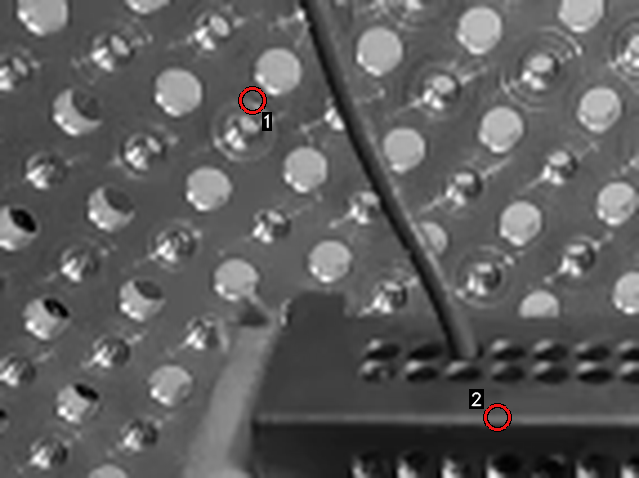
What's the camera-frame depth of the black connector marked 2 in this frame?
About 4.5 inches.
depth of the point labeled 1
About 10.6 inches from the camera.
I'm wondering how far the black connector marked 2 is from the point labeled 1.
Approximately 6.4 inches.
